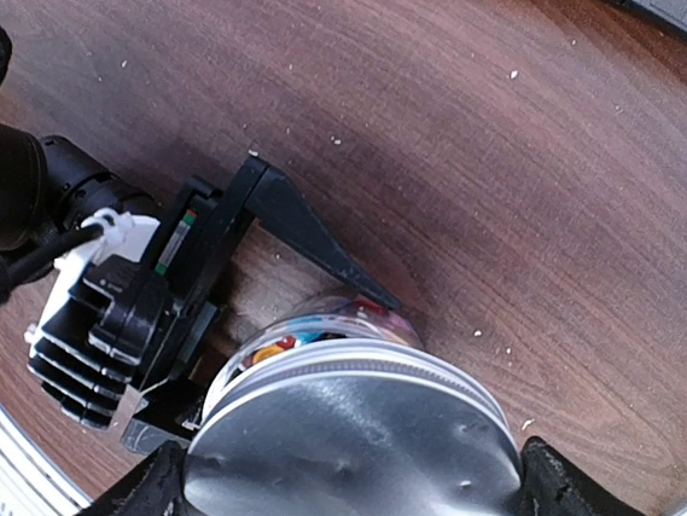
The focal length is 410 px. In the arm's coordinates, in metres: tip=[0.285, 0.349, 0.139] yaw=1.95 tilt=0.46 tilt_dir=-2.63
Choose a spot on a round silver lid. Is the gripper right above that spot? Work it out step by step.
Round silver lid: pixel (342, 439)
Going straight down, the gripper lands at: (352, 468)
Gap right in the picture: about 0.000 m
Gap up in the picture: about 0.015 m
Picture right, in the arm's axes = (cos(yaw), sin(yaw)) = (cos(1.95), sin(1.95)) = (-0.370, 0.929)
Picture up, in the arm's axes = (-sin(yaw), cos(yaw)) = (-0.929, -0.370)
Move = gap right * picture right + gap up * picture up = 0.000 * (-0.370, 0.929) + 0.015 * (-0.929, -0.370) = (-0.014, -0.006) m
New position = tip + move = (0.285, 0.349) + (-0.014, -0.006) = (0.271, 0.343) m
Distance to move = sqrt((-0.014)^2 + (-0.006)^2) = 0.015 m
Lined up (within 0.02 m)? 0.015 < 0.02, so yes
